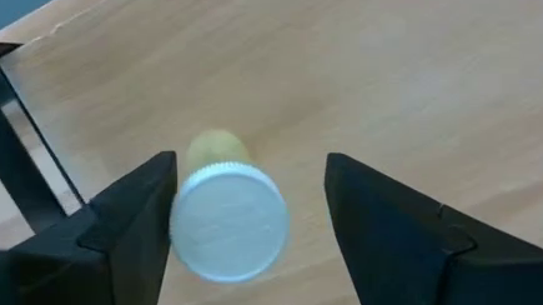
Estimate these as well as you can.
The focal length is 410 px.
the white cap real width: 2.7 centimetres
